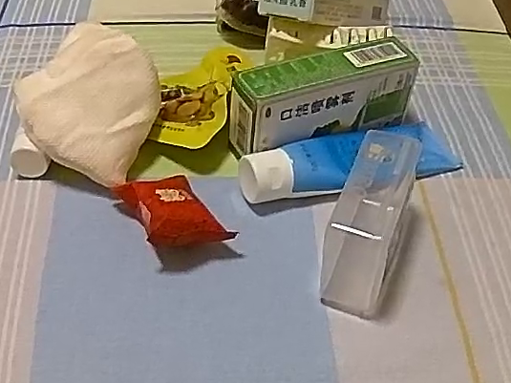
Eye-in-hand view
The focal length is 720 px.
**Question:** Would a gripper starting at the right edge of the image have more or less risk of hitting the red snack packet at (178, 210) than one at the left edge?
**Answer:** less

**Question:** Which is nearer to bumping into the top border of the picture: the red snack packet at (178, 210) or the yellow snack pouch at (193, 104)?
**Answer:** the yellow snack pouch

